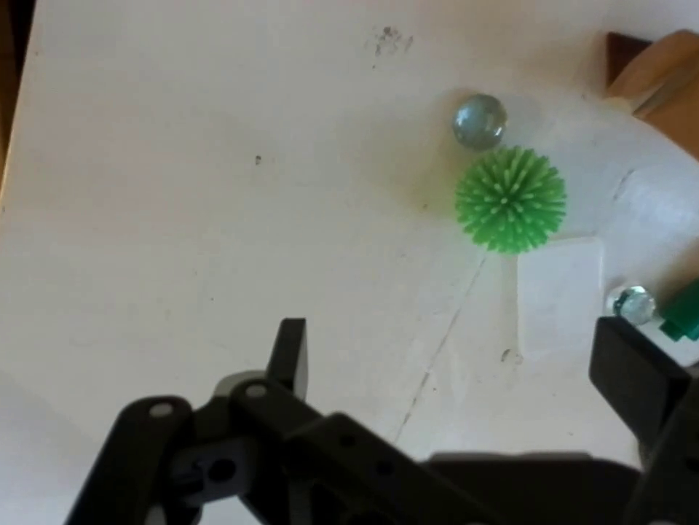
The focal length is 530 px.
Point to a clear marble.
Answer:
(480, 122)

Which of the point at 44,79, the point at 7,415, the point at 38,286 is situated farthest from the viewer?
the point at 7,415

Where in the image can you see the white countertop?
[175, 218]

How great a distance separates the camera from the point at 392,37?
184 millimetres

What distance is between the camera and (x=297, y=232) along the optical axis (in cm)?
20.6

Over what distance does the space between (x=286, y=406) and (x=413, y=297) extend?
11.9cm

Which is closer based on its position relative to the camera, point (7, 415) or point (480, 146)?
point (480, 146)

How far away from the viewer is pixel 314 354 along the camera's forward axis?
0.227 meters

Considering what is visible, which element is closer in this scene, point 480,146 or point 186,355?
point 480,146

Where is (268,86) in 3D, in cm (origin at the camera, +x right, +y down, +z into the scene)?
(-2.8, -6.1, 18.6)

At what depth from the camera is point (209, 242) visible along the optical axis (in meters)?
0.205

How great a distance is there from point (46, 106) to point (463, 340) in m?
0.182

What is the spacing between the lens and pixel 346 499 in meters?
0.081

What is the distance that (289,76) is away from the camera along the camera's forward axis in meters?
0.185

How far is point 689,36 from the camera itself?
0.504 ft

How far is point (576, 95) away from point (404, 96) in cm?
6.4

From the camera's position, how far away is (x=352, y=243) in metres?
0.210

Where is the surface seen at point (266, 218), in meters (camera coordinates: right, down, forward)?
(-0.032, -0.017, 0.203)

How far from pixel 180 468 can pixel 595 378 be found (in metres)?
0.120
